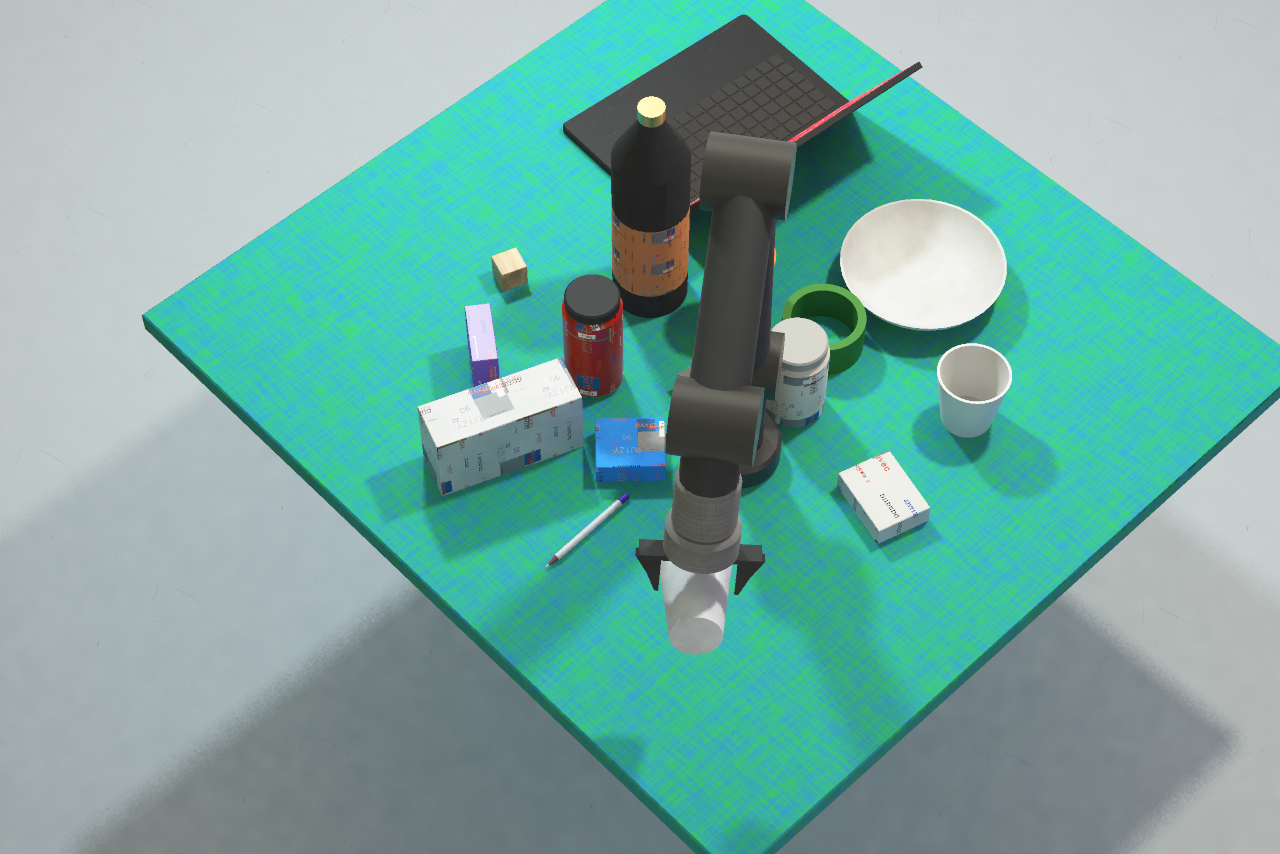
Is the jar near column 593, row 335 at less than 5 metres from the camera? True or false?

true

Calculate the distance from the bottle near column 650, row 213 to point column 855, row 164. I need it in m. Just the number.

0.39

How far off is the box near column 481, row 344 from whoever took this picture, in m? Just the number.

2.70

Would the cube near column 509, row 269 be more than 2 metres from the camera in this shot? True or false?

true

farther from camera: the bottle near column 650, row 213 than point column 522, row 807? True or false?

false

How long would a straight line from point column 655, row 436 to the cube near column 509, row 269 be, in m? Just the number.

0.29

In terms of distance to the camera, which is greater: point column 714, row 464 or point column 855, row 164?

point column 855, row 164

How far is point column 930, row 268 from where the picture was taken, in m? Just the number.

2.85

